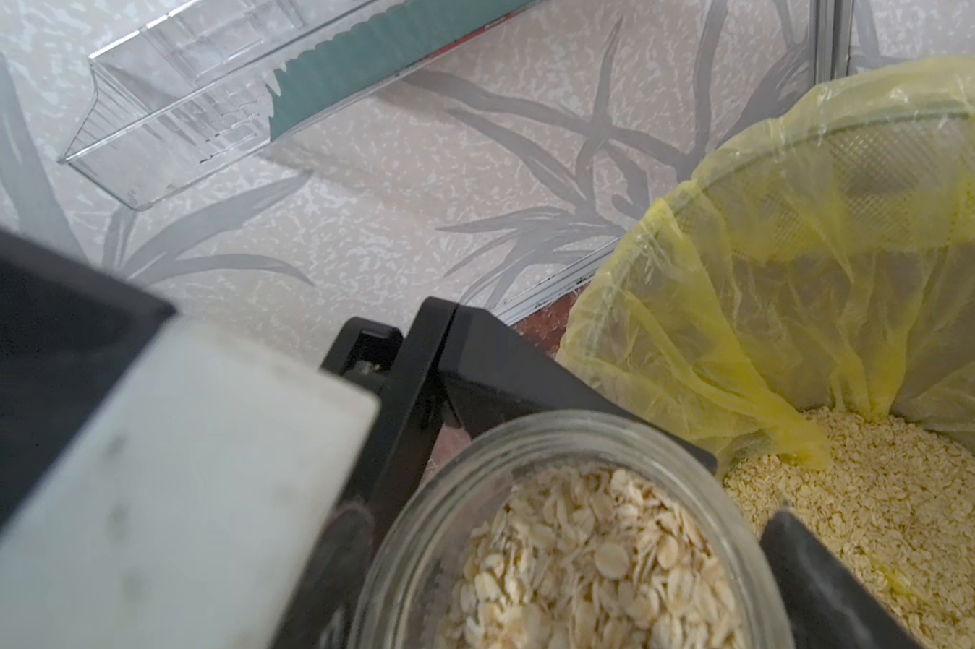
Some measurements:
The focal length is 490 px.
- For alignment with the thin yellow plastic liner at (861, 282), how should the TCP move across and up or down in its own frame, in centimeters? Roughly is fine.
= right by 17, then down by 5
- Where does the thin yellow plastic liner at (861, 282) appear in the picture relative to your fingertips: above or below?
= above
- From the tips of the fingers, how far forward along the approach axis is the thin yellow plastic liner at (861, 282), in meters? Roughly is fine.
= 0.19
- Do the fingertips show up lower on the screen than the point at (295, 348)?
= yes
